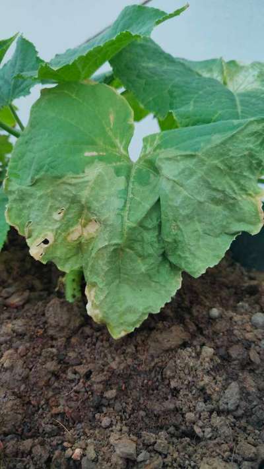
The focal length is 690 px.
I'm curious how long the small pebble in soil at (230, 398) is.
0.022m
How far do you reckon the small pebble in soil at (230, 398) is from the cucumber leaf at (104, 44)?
0.260m
